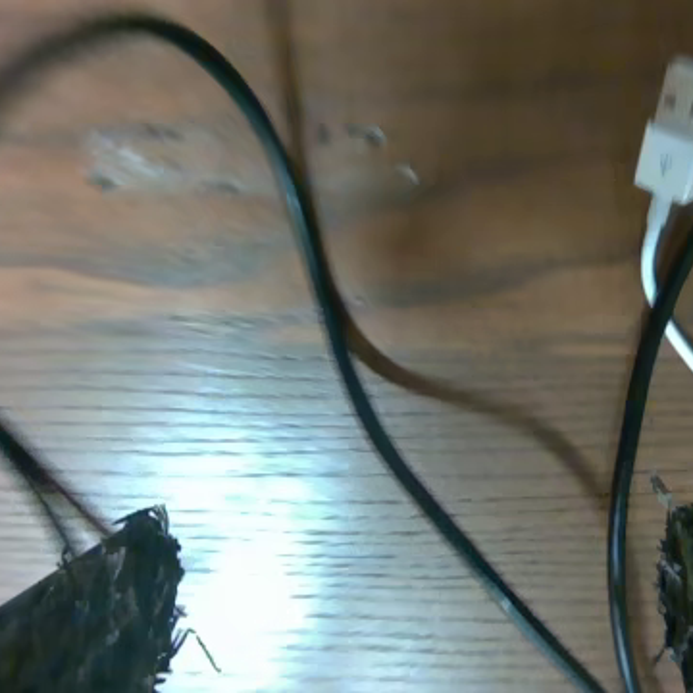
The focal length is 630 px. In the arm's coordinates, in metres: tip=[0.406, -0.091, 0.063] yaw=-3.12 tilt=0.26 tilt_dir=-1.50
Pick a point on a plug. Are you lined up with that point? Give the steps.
Plug: at (676, 145)
Going straight down, the gripper lands at: (409, 428)
Error right in the picture: about 0.055 m
Error up in the picture: about 0.069 m
Picture right, in the arm's axes = (cos(yaw), sin(yaw)) = (cos(-3.12), sin(-3.12)) = (-1.000, -0.022)
Picture up, in the arm's axes = (-sin(yaw), cos(yaw)) = (0.022, -1.000)
Move = error right * picture right + error up * picture up = 0.055 * (-1.000, -0.022) + 0.069 * (0.022, -1.000) = (-0.053, -0.070) m
Goal = tip + move = (0.406, -0.091) + (-0.053, -0.070) = (0.353, -0.161) m
Distance to move = sqrt((-0.053)^2 + (-0.070)^2) = 0.088 m
Lined up (within 0.02 m)? 0.088 >= 0.02, so no
